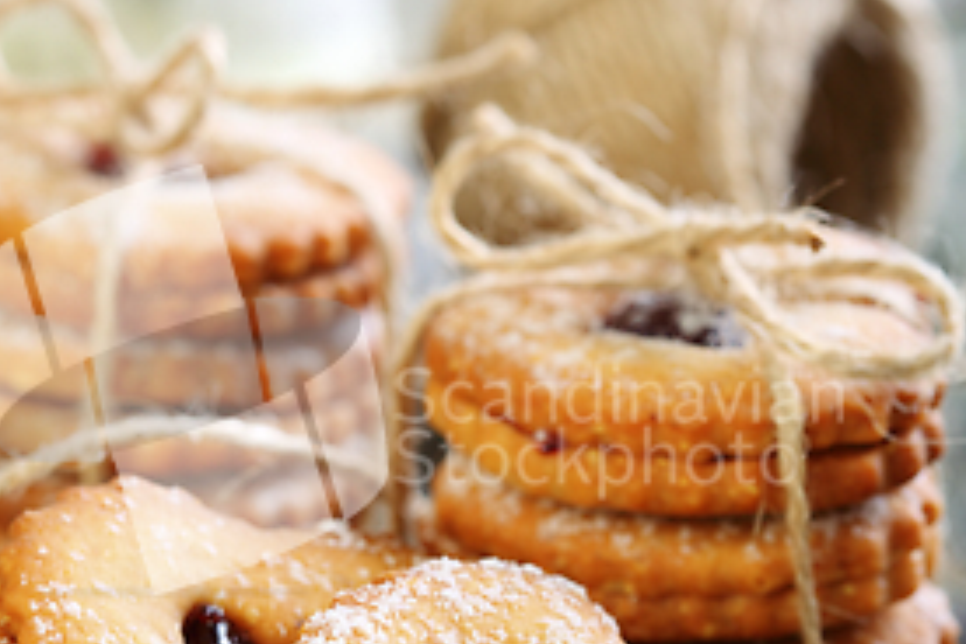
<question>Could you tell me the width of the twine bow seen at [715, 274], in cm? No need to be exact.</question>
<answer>about 6 cm</answer>
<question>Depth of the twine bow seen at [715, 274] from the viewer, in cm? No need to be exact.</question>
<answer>about 33 cm</answer>
